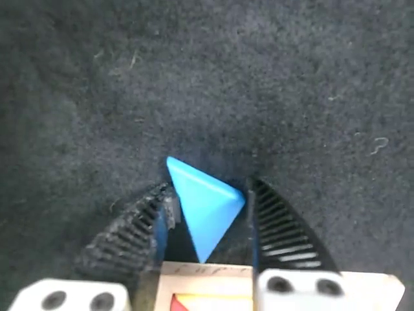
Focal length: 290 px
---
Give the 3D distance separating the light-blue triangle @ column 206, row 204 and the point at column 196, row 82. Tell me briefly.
It comes to 5.0 cm.
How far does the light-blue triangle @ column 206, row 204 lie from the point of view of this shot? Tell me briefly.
12.3 cm or so.
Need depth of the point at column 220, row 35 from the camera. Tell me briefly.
10.4 cm, roughly.
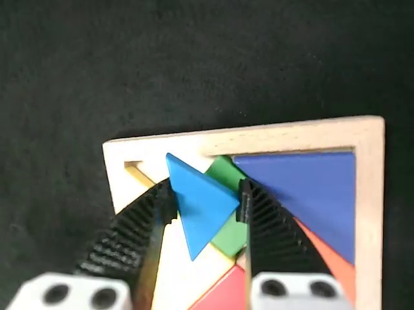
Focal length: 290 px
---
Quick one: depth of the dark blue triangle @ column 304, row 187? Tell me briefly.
Looks like 12.8 cm.
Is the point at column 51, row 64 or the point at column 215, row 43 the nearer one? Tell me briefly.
The closer one is the point at column 215, row 43.
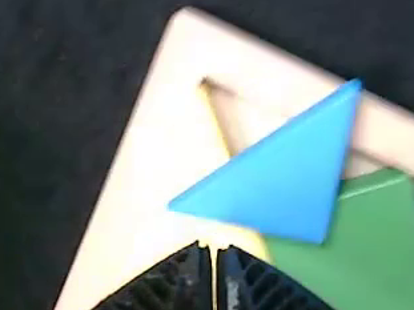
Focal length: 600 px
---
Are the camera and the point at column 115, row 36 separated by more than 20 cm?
No
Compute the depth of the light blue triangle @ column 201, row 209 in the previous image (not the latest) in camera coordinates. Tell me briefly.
About 12.2 cm from the camera.
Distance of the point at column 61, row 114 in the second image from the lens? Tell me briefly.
Looks like 16.4 cm.
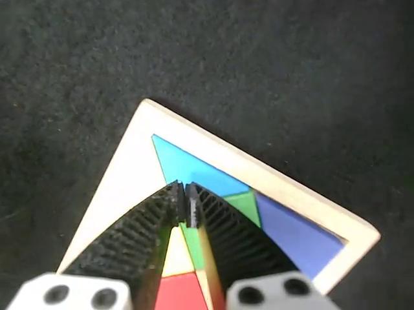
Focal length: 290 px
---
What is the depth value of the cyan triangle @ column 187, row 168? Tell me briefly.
Roughly 13.8 cm from the viewpoint.
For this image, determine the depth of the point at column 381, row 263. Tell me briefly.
It's 15.4 cm away.
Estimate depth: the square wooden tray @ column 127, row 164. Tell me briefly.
The square wooden tray @ column 127, row 164 sits about 14.2 cm away.
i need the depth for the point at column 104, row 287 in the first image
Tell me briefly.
The depth is 7.4 cm.
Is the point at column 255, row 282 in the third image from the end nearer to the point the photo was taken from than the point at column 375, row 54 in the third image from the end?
Yes
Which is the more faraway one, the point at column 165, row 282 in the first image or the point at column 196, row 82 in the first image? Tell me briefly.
It would be the point at column 165, row 282 in the first image.
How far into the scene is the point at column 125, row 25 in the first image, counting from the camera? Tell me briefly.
Looks like 9.9 cm.
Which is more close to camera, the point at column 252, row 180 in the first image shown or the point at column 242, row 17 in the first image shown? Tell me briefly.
I'd say the point at column 242, row 17 in the first image shown.
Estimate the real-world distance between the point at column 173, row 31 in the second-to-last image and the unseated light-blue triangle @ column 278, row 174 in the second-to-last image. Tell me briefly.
Close to 4.0 cm.
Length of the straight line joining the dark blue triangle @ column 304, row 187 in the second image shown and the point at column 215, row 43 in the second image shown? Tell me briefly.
About 7.5 cm.
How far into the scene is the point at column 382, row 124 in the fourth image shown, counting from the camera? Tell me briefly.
About 13.2 cm from the camera.
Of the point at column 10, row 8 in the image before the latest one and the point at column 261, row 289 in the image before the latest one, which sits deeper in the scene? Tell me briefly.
The point at column 10, row 8 in the image before the latest one is deeper.
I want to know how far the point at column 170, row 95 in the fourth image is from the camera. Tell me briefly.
Roughly 13.3 cm.
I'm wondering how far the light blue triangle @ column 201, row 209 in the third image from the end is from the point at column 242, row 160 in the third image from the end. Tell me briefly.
Just about 2.9 cm.
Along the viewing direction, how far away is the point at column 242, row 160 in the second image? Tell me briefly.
I'd say 13.2 cm.
